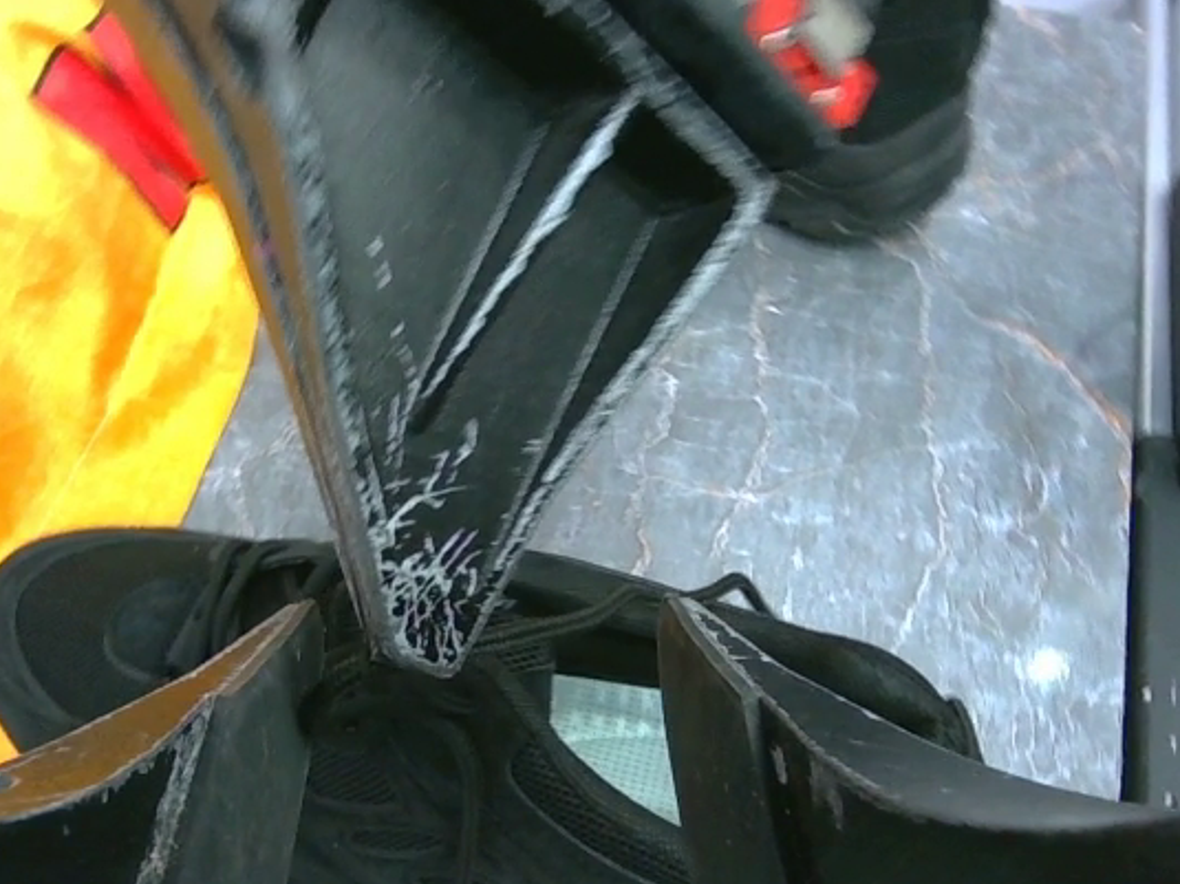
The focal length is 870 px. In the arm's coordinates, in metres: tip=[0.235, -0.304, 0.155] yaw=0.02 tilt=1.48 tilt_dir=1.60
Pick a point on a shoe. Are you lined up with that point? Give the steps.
Shoe: pixel (455, 818)
Spot straight below the gripper: (490, 622)
Offset right in the picture: about -0.011 m
Offset up in the picture: about -0.018 m
Picture right, in the arm's axes = (cos(yaw), sin(yaw)) = (cos(0.02), sin(0.02)) = (1.000, 0.020)
Picture up, in the arm's axes = (-sin(yaw), cos(yaw)) = (-0.020, 1.000)
Move = offset right * picture right + offset up * picture up = -0.011 * (1.000, 0.020) + (-0.018) * (-0.020, 1.000) = (-0.011, -0.018) m
Target = tip + move = (0.235, -0.304) + (-0.011, -0.018) = (0.224, -0.322) m
Distance to move = sqrt((-0.011)^2 + (-0.018)^2) = 0.021 m
Lined up (within 0.02 m)? 0.021 >= 0.02, so no
